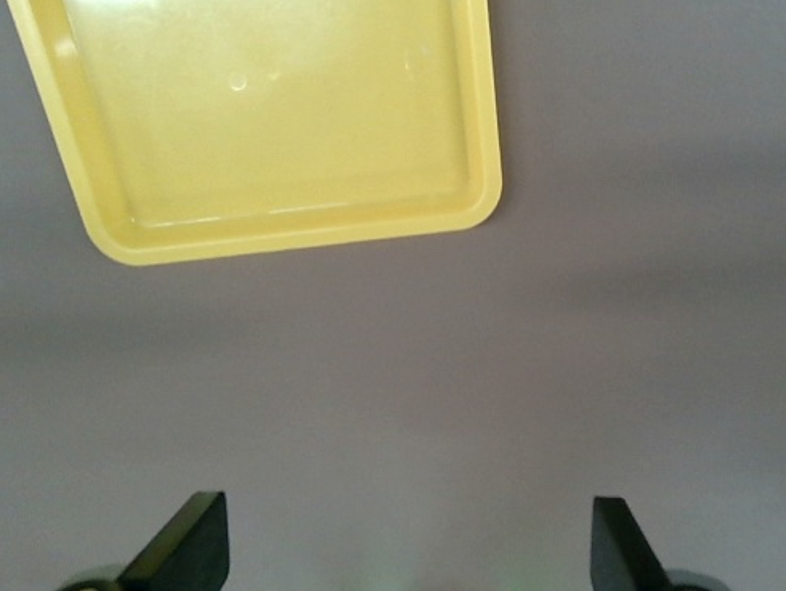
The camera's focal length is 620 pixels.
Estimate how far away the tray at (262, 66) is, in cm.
45.6
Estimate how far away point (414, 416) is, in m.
0.593
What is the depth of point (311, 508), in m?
0.630
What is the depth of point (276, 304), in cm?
54.9
